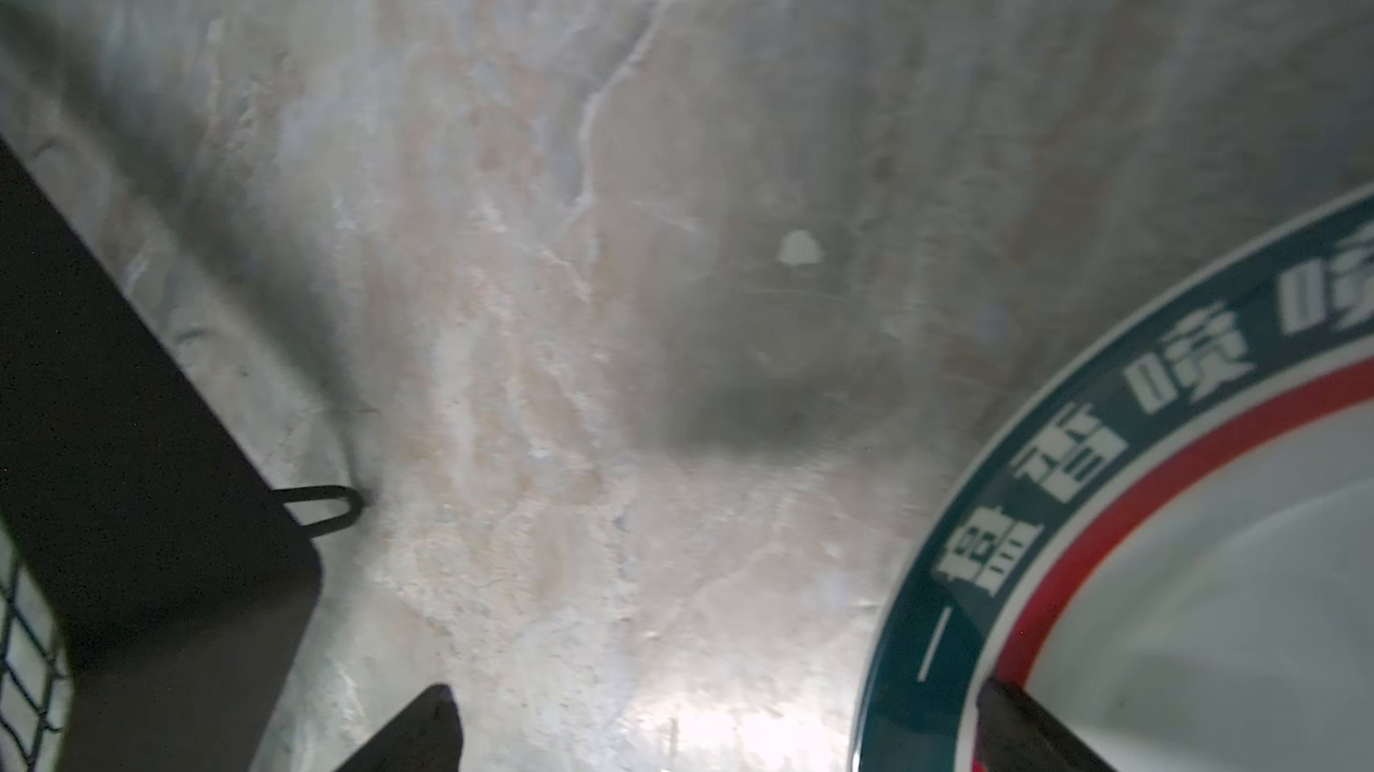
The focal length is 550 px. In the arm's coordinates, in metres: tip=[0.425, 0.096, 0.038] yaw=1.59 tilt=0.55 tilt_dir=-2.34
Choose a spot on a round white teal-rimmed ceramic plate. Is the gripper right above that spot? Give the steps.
Round white teal-rimmed ceramic plate: at (1198, 555)
Going straight down, the gripper lands at: (776, 617)
Gap right in the image ≈ 0.073 m
Gap up in the image ≈ 0.030 m
Image right, in the arm's axes = (cos(yaw), sin(yaw)) = (cos(1.59), sin(1.59)) = (-0.019, 1.000)
Image up, in the arm's axes = (-sin(yaw), cos(yaw)) = (-1.000, -0.019)
Move = gap right × image right + gap up × image up = 0.073 × (-0.019, 1.000) + 0.030 × (-1.000, -0.019) = (-0.031, 0.072) m
Goal = tip + move = (0.425, 0.096) + (-0.031, 0.072) = (0.394, 0.168) m
Distance to move = √((-0.031)² + 0.072²) = 0.078 m
Lined up (within 0.02 m)? 0.078 ≥ 0.02, so no
